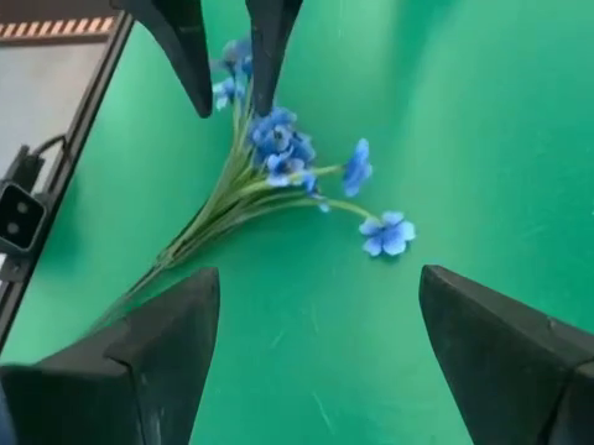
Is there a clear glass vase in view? No
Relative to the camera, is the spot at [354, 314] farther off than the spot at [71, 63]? No
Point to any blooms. [279, 134]
